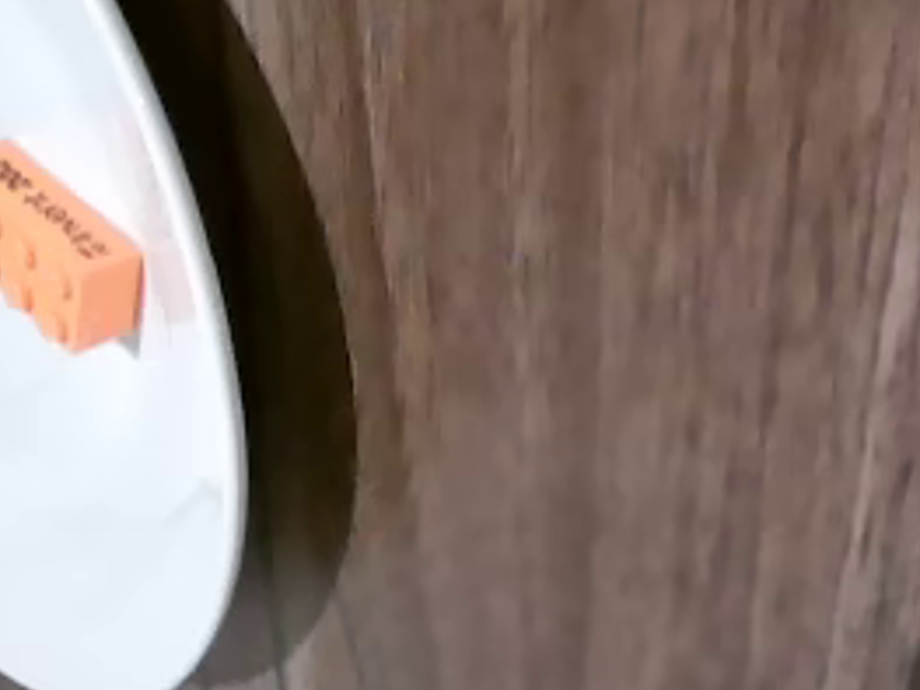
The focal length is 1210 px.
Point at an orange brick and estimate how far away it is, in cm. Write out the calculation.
Position in the image: (64, 267)
Edges: (0, 284), (78, 200)
Size in pixels = sqrt((78 - 0)^2 + (284 - 200)^2) = 115 px
True size ≈ 1.9 cm
Distance from the camera = focal length * true size / size in pixels = 1210 * 1.9 / 115 = 20.0 cm
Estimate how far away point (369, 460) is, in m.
0.19
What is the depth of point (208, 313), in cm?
16.0
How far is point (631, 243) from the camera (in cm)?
14.2
